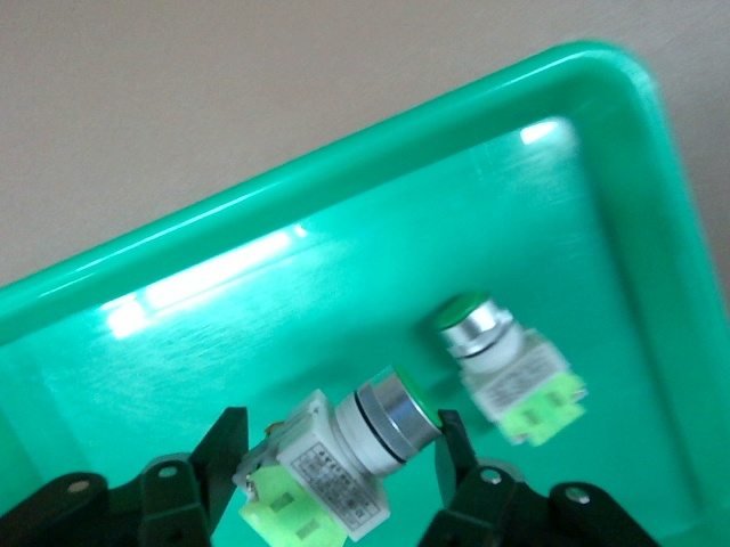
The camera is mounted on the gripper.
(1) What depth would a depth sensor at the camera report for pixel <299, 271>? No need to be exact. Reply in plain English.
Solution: Looks like 20 cm.
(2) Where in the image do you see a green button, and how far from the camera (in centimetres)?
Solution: <342, 449>, 13 cm
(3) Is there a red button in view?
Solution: no
